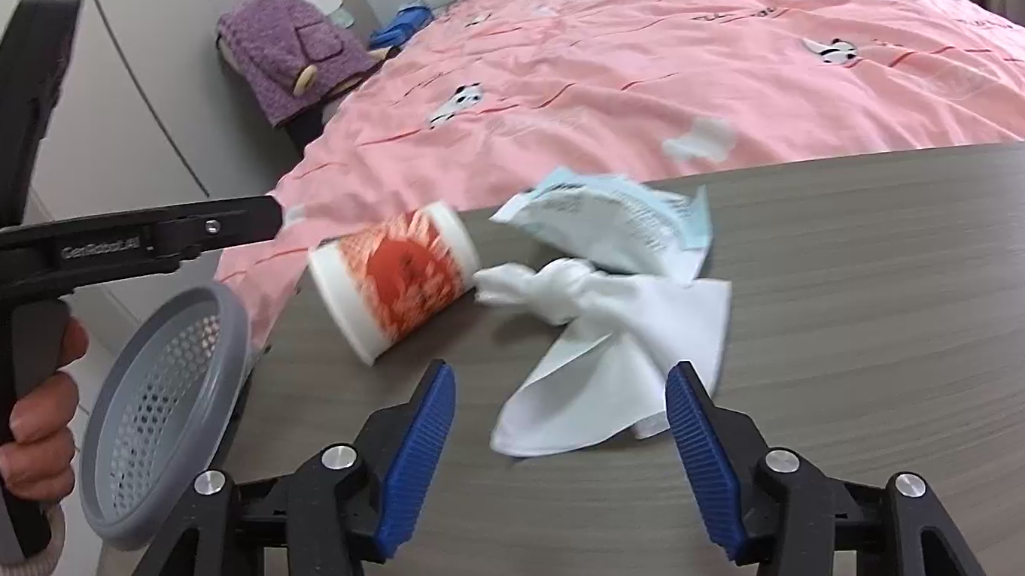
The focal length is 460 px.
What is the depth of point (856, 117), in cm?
37.1
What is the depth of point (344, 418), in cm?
22.4
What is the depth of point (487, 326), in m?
0.24
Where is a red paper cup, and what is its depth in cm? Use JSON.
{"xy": [382, 280], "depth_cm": 21.7}
